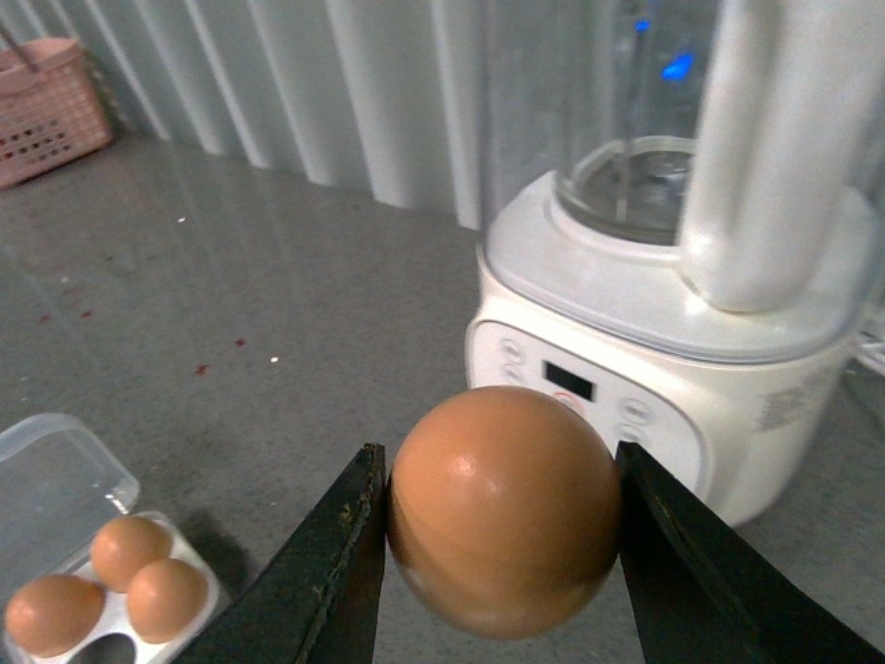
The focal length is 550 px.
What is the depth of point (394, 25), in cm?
55.2
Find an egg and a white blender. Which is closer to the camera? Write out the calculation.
Egg: at (505, 494), depth ≈ 8.2 cm
White blender: at (683, 235), depth ≈ 24.8 cm
Compare the depths: 8.2 < 24.8
Closer to the camera: egg
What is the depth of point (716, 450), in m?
0.243
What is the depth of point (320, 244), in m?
0.674
